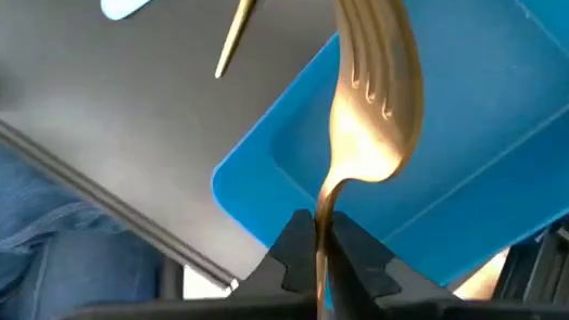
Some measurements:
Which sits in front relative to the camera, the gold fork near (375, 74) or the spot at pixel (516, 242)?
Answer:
the gold fork near (375, 74)
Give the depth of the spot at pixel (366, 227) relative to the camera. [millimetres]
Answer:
Around 253 mm.
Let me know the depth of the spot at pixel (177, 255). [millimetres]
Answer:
316 mm from the camera.
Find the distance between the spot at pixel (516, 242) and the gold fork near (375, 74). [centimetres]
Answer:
Estimated: 13.3 cm.
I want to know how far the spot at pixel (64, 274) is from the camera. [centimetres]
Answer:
Roughly 48.0 cm.
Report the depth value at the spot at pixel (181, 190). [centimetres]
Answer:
Looks like 29.6 cm.
